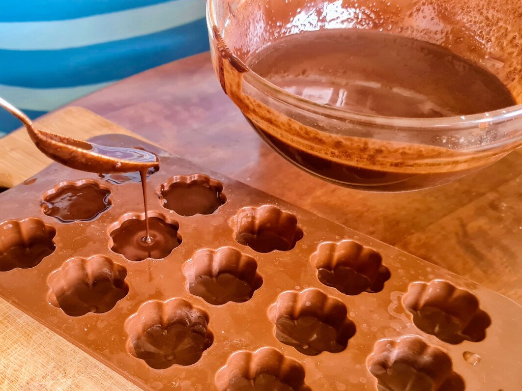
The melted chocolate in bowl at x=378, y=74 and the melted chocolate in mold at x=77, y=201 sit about 5.2in from each other.
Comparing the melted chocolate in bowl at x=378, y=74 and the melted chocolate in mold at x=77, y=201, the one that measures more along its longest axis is the melted chocolate in bowl.
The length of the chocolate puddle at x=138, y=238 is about 1.1in.
